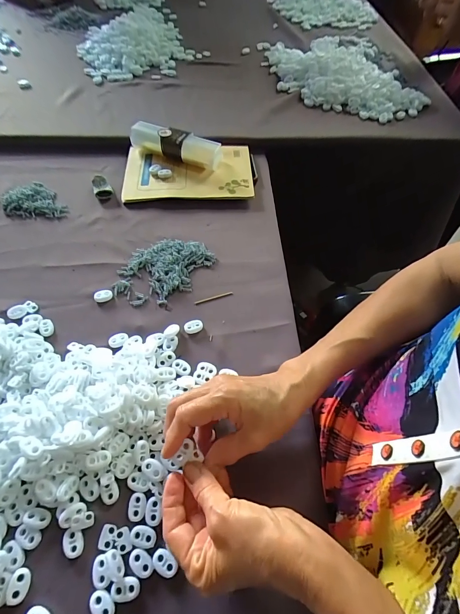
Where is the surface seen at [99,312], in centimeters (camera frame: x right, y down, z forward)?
(-16.4, 0.7, 40.7)

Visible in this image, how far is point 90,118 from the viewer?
576mm

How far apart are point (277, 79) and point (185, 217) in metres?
0.46

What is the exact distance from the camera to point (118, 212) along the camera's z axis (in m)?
0.51

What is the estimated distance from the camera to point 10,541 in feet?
0.91

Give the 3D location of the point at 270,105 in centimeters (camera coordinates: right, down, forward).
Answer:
(8.1, -40.4, 64.8)

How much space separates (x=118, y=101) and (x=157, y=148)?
7.35 inches

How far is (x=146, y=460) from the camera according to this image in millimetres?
306

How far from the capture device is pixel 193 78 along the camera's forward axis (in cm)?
72.3

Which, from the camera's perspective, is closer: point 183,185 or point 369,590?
point 369,590

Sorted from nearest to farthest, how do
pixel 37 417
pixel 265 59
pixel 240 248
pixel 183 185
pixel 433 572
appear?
pixel 433 572 → pixel 37 417 → pixel 240 248 → pixel 183 185 → pixel 265 59

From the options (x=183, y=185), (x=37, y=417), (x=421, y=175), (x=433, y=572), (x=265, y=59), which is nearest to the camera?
(x=433, y=572)

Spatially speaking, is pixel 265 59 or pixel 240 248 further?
pixel 265 59

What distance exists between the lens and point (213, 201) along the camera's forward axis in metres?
0.51

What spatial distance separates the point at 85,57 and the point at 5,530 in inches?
36.89

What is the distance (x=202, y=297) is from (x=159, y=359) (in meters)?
0.10

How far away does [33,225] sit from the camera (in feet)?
1.59

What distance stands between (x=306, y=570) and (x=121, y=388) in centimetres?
21.8

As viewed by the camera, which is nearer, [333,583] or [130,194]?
[333,583]

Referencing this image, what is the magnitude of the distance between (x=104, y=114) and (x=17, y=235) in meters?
0.29

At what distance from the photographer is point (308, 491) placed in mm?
296

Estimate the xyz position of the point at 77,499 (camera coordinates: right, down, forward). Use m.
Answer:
(-0.138, 0.175, 0.294)

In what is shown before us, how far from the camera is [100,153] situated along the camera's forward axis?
57.8 centimetres
